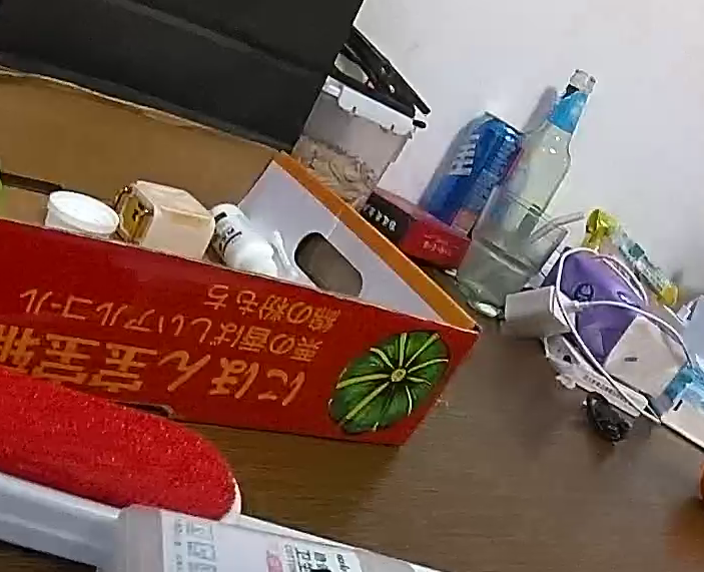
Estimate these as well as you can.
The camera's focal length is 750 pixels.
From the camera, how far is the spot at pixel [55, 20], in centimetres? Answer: 46.8 centimetres.
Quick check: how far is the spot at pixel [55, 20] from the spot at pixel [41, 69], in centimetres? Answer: 3.7 centimetres.
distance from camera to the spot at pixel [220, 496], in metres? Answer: 0.214 metres.
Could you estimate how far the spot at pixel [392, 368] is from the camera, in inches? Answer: 12.9 inches.
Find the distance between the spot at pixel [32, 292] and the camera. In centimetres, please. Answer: 22.0 centimetres.
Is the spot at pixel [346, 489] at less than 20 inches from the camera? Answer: Yes.
